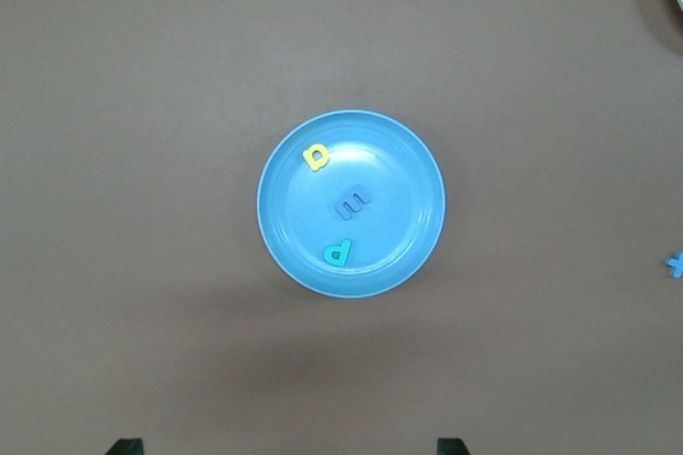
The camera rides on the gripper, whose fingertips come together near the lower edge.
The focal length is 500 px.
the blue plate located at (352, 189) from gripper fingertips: 15.7 in
